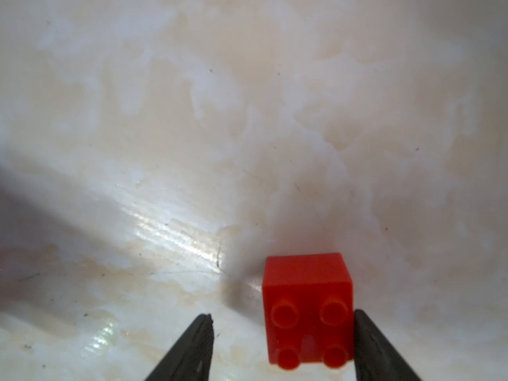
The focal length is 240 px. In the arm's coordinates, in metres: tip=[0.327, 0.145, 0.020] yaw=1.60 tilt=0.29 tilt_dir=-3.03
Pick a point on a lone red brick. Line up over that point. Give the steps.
Lone red brick: pixel (308, 310)
Going straight down, the gripper lands at: (283, 328)
Gap right in the image ≈ 0.009 m
Gap up in the image ≈ 0.013 m
Image right, in the arm's axes = (cos(yaw), sin(yaw)) = (cos(1.60), sin(1.60)) = (-0.029, 1.000)
Image up, in the arm's axes = (-sin(yaw), cos(yaw)) = (-1.000, -0.029)
Move = gap right × image right + gap up × image up = 0.009 × (-0.029, 1.000) + 0.013 × (-1.000, -0.029) = (-0.013, 0.009) m
Goal = tip + move = (0.327, 0.145) + (-0.013, 0.009) = (0.314, 0.154) m
Length of the move = √((-0.013)² + 0.009²) = 0.016 m
Lined up to begin with (within 0.02 m)? 0.016 < 0.02, so yes
